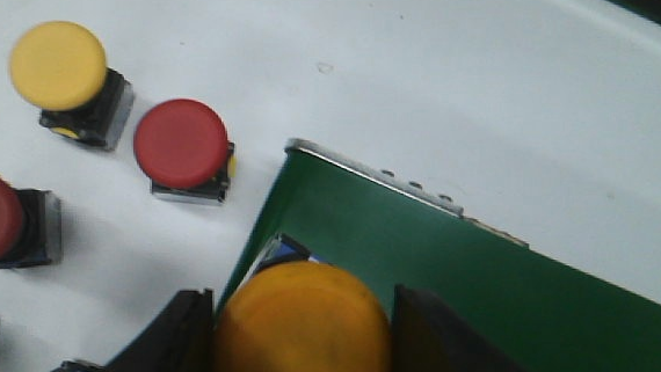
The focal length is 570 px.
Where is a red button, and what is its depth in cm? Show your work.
Pixel: (180, 143)
Edges: (137, 161), (224, 126)
Size in pixels = √((224 − 137)² + (161 − 126)²) = 94 px
Physical size ≈ 3.8 cm
Distance from the camera = focal length × physical size ÷ size in pixels = 570 × 3.8 ÷ 94 = 23.0 cm
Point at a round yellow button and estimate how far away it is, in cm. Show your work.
Pixel: (57, 60)
Edges: (57, 21), (57, 110)
Size in pixels = 110 − 21 = 89 px
Physical size ≈ 3.7 cm
Distance from the camera = focal length × physical size ÷ size in pixels = 570 × 3.7 ÷ 89 = 23.7 cm
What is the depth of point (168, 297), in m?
0.293
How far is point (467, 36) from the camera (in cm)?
33.5
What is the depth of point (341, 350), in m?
0.116
